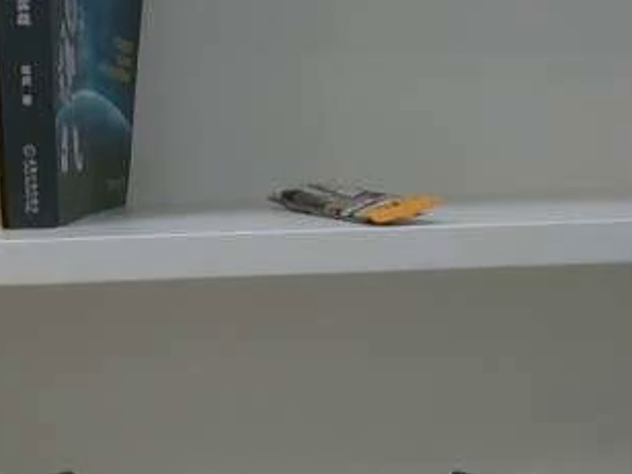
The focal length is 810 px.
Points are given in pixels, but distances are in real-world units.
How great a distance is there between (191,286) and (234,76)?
0.475 feet

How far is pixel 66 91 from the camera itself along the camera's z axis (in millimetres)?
381

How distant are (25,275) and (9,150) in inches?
2.84

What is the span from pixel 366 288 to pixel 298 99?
0.139 meters

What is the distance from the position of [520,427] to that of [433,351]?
0.090 m

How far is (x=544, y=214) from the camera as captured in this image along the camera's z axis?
1.275ft

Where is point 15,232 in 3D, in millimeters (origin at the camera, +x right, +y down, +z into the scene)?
(-127, -2, 331)

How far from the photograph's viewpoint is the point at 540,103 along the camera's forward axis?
0.590 metres

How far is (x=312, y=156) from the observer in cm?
56.5

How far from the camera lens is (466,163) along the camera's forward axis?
1.919 feet

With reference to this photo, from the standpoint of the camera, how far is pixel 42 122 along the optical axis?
13.87 inches

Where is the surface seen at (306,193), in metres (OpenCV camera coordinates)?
(-0.006, -0.022, 0.431)

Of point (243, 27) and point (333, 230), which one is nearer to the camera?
point (333, 230)

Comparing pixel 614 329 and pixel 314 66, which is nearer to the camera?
pixel 314 66

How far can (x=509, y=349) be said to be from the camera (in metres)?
0.603

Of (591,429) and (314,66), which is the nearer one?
(314,66)

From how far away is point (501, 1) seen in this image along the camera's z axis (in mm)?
578
